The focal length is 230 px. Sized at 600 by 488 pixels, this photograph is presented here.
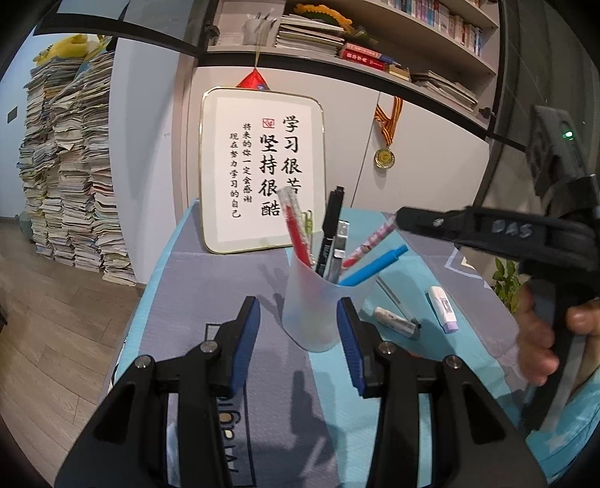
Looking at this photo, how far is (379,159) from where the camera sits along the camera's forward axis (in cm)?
62.5

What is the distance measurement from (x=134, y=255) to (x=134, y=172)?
0.318m

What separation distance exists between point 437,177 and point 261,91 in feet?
2.189

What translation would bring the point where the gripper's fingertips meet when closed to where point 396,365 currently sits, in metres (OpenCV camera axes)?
(0.032, 0.006, -0.065)

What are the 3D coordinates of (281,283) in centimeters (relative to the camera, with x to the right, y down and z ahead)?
(-2.4, 4.7, 28.4)

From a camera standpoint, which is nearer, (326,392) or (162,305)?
(326,392)

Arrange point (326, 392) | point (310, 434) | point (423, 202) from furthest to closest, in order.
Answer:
point (423, 202) > point (326, 392) > point (310, 434)

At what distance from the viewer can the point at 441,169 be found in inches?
26.06

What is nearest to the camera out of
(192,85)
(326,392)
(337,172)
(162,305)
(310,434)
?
(310,434)

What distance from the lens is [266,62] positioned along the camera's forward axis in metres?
0.471

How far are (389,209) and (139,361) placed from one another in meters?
0.787

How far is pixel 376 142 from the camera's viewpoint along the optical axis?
0.608m

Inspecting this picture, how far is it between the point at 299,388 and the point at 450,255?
1.384 feet

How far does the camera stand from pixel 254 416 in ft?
0.470

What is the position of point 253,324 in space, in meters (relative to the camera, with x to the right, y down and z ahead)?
(-0.023, 0.039, 0.107)

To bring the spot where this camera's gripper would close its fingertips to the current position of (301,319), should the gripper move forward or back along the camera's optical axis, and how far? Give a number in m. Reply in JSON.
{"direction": "forward", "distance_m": 0.064}

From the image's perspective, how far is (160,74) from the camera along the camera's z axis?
14.80 inches

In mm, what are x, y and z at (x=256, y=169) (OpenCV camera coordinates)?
(-63, -106, 308)

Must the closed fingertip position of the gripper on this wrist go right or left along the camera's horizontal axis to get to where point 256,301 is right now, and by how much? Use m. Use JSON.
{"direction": "left", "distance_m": 0.023}

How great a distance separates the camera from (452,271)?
376 mm

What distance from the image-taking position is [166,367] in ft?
0.217

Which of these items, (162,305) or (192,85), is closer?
(162,305)

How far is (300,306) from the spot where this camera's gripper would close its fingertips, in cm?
6.1

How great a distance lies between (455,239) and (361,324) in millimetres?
81

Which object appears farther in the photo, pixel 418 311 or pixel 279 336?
pixel 418 311

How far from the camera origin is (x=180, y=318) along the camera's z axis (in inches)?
8.18

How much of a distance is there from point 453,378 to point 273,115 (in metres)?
0.355
